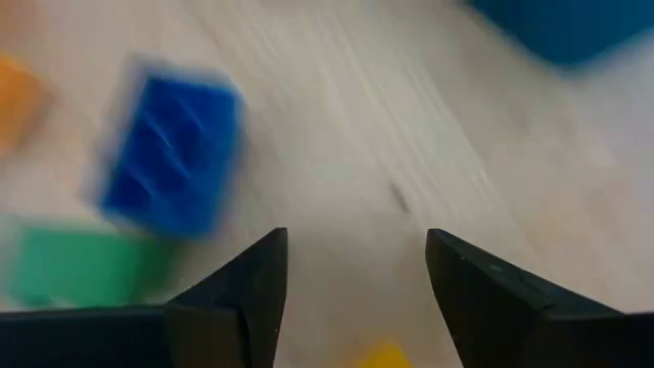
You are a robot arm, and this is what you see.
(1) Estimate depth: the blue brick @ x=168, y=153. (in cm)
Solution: 10.3
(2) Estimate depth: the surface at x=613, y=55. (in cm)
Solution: 11.5
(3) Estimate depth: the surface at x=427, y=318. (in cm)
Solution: 11.4
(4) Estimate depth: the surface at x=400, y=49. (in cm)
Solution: 13.3
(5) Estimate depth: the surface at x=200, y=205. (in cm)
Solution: 10.3
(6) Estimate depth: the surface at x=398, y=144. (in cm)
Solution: 12.6
